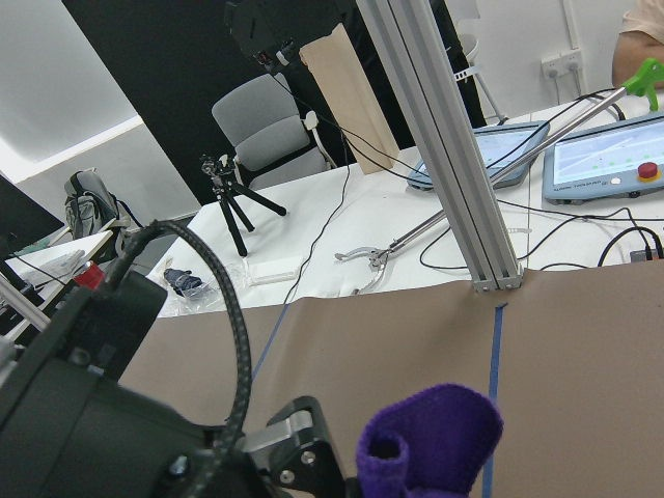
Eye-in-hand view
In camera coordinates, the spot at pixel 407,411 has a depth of 7.4 in.
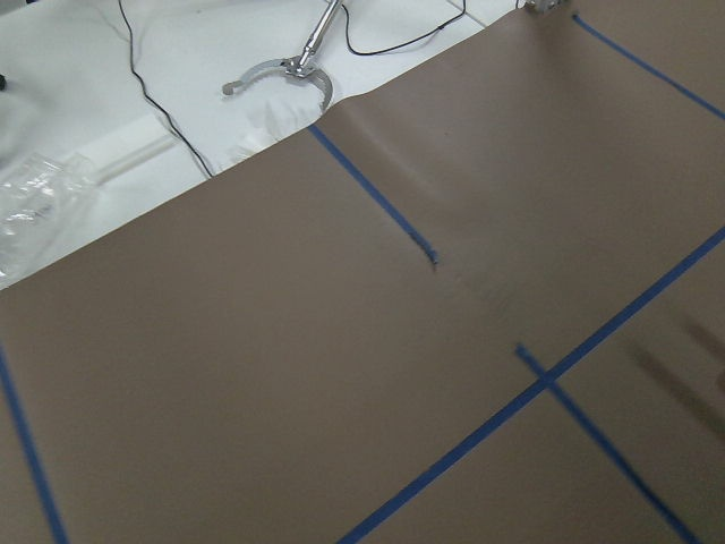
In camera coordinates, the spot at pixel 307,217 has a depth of 22.8 in.
